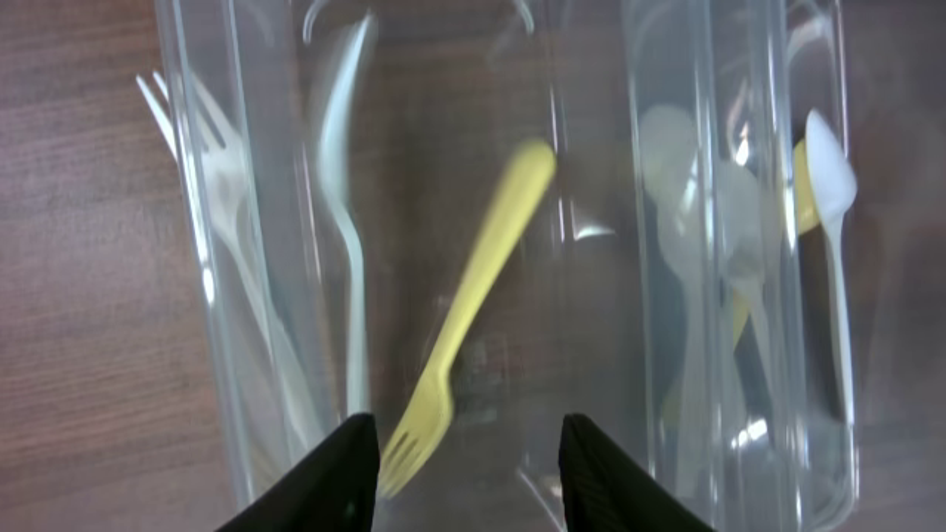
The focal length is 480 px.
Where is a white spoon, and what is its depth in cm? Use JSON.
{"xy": [829, 167], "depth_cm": 23.1}
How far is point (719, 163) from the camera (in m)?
0.230
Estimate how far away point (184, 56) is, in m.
0.198
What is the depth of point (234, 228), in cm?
20.7
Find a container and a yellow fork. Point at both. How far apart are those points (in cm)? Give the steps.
Container: at (359, 105), depth: about 21.0 cm
Yellow fork: at (424, 421), depth: about 22.5 cm
Difference in the image plane: about 14.6 cm
Depth difference = 22.5 - 21.0 = 1.5 cm
Total distance = sqrt(difference in the image plane^2 + depth difference^2) = sqrt(14.6^2 + 1.5^2) = 14.7 cm
